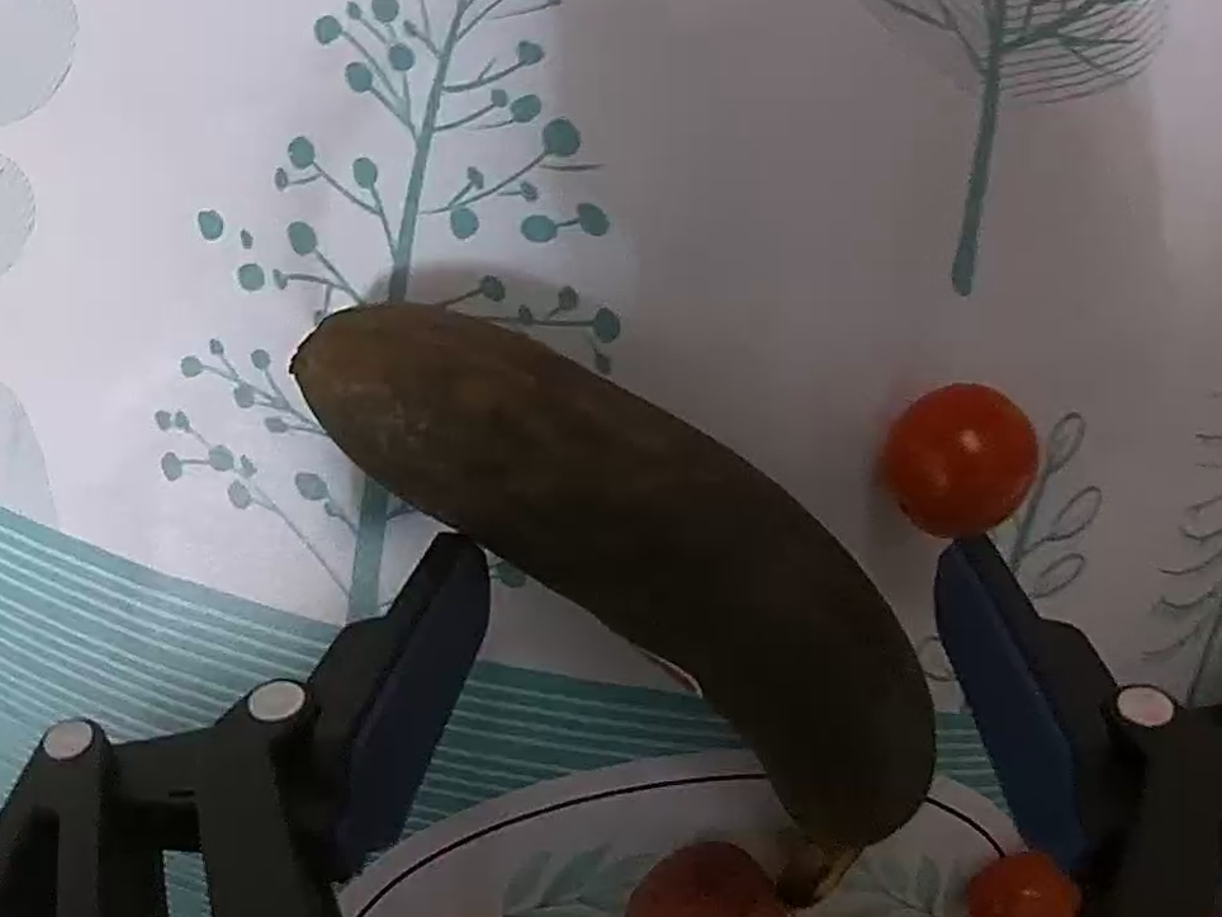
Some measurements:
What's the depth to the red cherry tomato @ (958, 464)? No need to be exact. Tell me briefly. About 13 cm.
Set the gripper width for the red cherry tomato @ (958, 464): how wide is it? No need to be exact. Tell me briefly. Around 3 cm, I'd say.
